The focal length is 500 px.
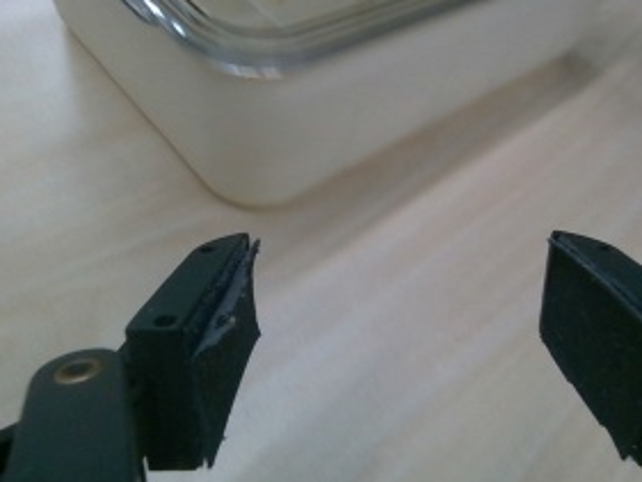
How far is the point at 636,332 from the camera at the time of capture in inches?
2.74

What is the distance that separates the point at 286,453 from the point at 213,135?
0.112 meters

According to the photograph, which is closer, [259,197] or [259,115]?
[259,115]

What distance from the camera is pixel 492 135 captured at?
267 millimetres

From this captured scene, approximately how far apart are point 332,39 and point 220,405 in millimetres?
117

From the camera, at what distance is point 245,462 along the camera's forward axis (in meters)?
0.160

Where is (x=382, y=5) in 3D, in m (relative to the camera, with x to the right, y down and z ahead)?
(0.021, -0.081, 0.169)

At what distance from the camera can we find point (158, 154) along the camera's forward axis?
22.8cm

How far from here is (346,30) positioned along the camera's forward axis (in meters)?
0.158

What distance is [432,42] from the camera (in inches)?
7.53

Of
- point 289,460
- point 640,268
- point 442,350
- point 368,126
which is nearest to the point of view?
point 640,268

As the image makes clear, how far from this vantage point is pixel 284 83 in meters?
0.156

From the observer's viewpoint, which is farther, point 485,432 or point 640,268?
point 485,432

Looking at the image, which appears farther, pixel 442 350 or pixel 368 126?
pixel 368 126

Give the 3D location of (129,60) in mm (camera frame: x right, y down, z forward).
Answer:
(-80, -76, 213)

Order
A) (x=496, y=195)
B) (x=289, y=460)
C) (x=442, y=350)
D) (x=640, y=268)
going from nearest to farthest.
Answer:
(x=640, y=268), (x=289, y=460), (x=442, y=350), (x=496, y=195)

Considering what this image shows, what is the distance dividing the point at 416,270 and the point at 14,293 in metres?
0.152

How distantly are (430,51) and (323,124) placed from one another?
0.179 feet

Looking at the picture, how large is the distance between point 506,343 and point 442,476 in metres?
0.059

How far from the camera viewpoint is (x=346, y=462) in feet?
0.534

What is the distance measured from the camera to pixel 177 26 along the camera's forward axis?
14.7cm

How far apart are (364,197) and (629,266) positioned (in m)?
0.153

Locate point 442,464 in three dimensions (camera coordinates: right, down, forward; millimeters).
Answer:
(41, 76, 165)
